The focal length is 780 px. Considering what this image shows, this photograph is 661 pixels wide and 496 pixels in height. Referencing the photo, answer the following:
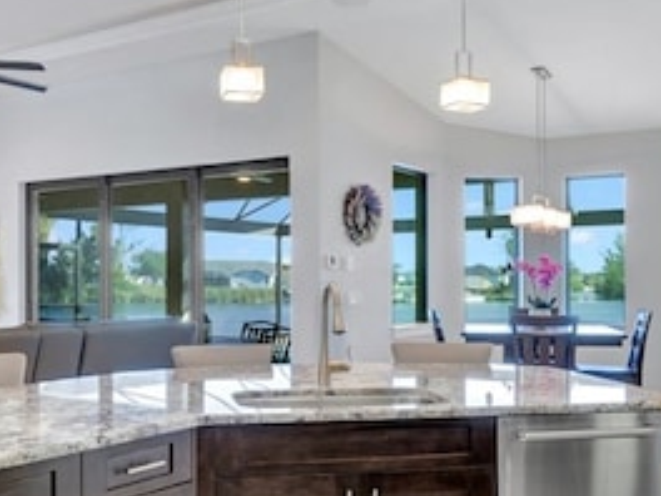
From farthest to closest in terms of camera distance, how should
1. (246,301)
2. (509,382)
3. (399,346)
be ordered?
(246,301), (399,346), (509,382)

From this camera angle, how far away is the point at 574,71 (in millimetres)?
6901

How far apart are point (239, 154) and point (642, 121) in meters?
4.21

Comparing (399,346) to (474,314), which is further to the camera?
(474,314)

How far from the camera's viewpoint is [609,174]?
27.9 feet

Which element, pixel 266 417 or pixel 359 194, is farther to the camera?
pixel 359 194

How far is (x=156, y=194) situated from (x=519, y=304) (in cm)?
411

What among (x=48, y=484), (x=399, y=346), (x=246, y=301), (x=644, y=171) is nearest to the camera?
(x=48, y=484)

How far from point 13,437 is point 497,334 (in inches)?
209

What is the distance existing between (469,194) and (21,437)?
23.3 ft

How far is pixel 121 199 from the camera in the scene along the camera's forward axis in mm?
7535

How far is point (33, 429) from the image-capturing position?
199 centimetres

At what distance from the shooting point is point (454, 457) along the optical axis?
96.2 inches

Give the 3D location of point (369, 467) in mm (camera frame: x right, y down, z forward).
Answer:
(121, 687, 2385)

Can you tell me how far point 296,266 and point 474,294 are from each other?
325 cm

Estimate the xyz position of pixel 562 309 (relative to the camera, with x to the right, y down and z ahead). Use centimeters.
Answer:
(255, 69, 853)

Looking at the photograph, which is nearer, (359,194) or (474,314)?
(359,194)

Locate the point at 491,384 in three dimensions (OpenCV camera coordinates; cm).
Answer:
(62, 53, 294)

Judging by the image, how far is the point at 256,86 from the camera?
3.26 metres

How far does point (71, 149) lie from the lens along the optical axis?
771 cm

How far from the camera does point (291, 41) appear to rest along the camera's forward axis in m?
6.25

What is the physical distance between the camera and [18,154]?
8132 millimetres

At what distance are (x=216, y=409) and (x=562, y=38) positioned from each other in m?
5.02
